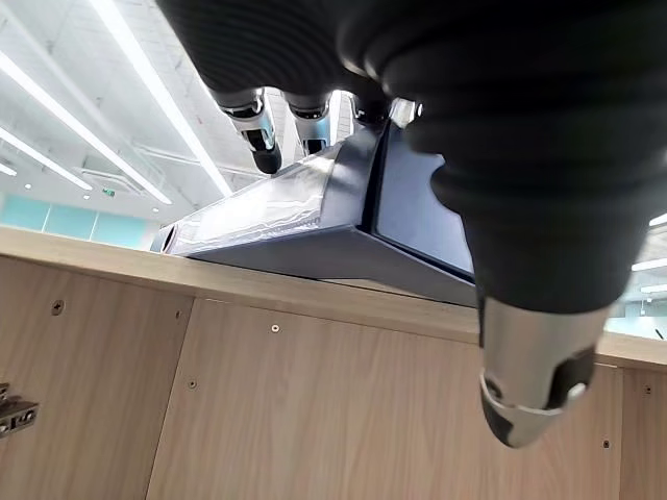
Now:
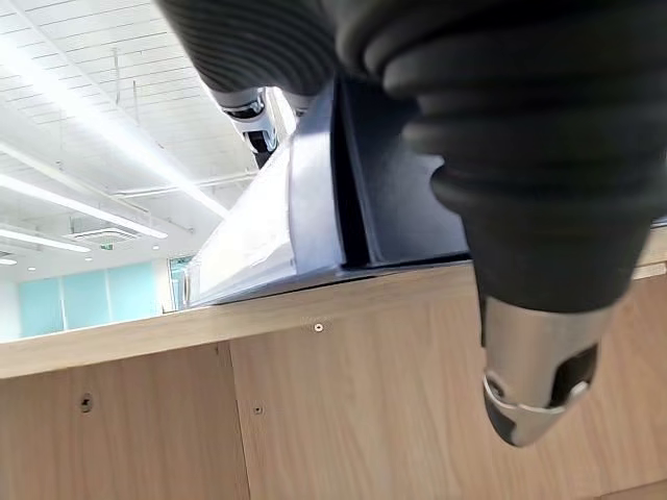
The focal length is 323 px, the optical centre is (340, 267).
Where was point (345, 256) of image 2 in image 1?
moved
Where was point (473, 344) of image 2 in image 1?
[405, 389]
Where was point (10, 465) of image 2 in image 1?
out of view
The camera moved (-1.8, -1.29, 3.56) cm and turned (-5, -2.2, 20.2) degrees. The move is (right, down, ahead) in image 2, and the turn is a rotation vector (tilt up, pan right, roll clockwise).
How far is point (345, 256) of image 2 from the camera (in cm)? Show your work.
In image 1: it moved, so can't triangulate
Depth by eye ≈ 7.4 cm
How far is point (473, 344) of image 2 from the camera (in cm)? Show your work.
In image 1: (405, 389)
Lens distortion: small
With the camera's turn undone = (405, 389) rotated by (5, 2.2, -20.2) degrees = (449, 328)
Parallax in x = 449 − 473 = -24 px
Pixels from centre = 449 − 340 = 109 px
Depth = (focal length × move right − pixels from centre × move ahead) ÷ parallax = (323 × (-1.8) − 109 × 3.56) ÷ (-24) = (-581.4 − 388.04) ÷ (-24) = -969.44 ÷ (-24) = 40.4 cm
